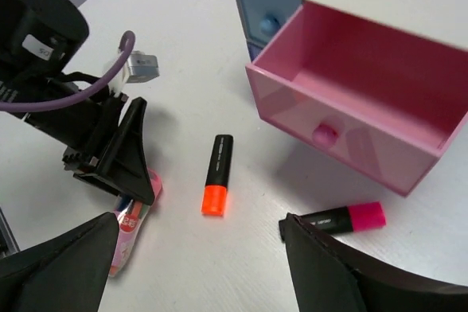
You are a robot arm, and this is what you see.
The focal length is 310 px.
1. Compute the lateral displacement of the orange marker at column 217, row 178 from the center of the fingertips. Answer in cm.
Right by 1.0 centimeters
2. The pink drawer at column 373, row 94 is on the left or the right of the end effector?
Right
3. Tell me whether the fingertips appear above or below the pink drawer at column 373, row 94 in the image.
Below
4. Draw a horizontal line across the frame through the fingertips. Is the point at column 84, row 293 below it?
Yes
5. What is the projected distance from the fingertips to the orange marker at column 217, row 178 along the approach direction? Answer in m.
0.163 meters
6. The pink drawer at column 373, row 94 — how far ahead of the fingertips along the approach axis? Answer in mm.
161 millimeters
